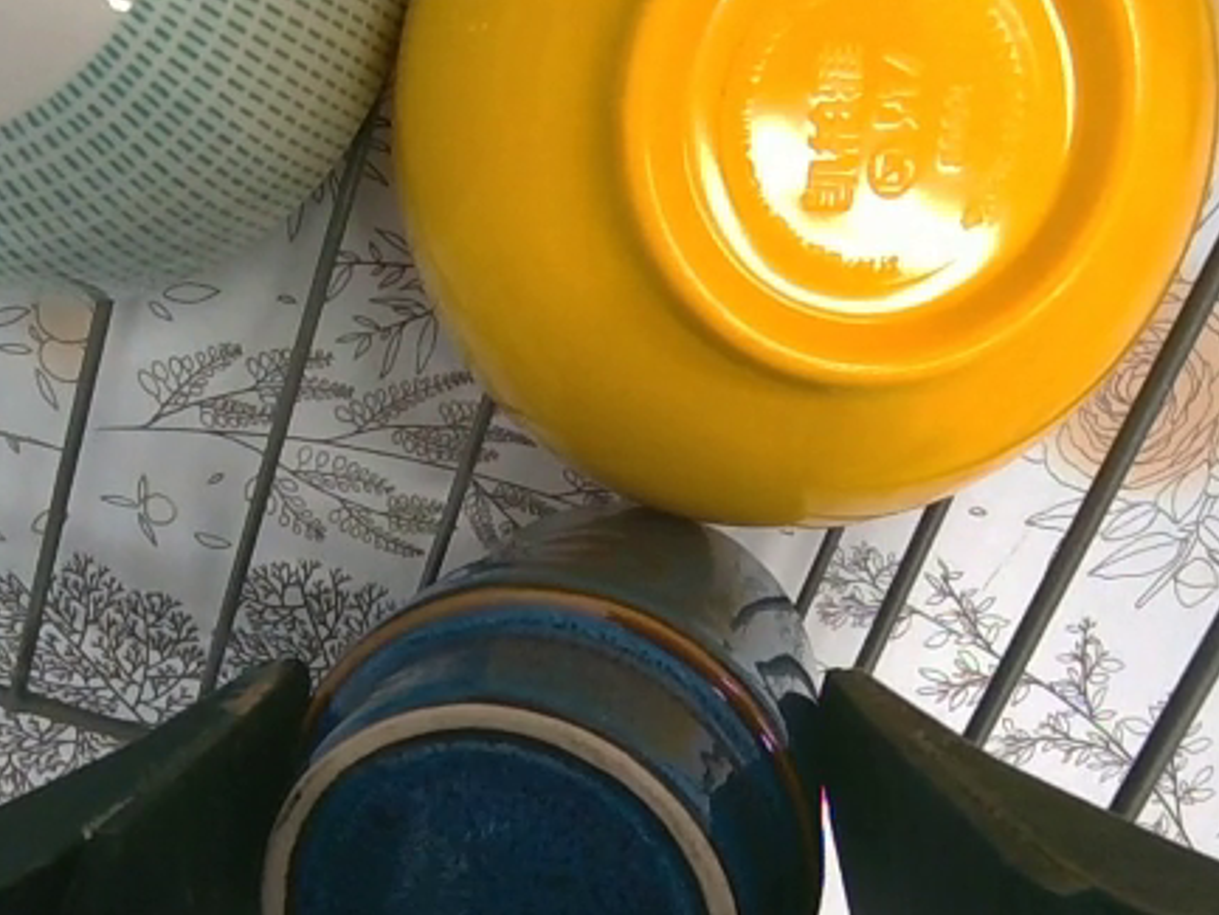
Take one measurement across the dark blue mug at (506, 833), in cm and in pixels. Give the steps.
Physical size ≈ 5.6 cm
Edge pixels: (274, 833), (817, 833)
Size in pixels = 817 - 274 = 543 px
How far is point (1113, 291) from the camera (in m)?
0.122
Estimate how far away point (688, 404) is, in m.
0.125
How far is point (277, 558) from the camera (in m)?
0.203
